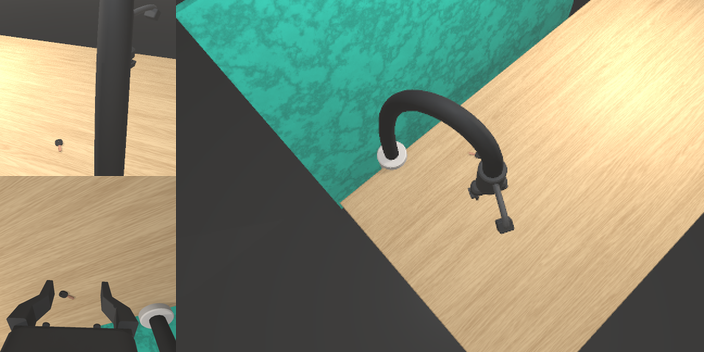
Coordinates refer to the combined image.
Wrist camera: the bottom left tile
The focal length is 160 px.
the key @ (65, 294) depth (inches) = 15
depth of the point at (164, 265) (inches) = 13
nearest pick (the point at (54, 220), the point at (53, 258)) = point at (54, 220)
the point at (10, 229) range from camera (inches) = 12
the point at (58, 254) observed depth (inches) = 13
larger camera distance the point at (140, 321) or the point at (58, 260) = point at (140, 321)
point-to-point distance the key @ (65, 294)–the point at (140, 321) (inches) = 9
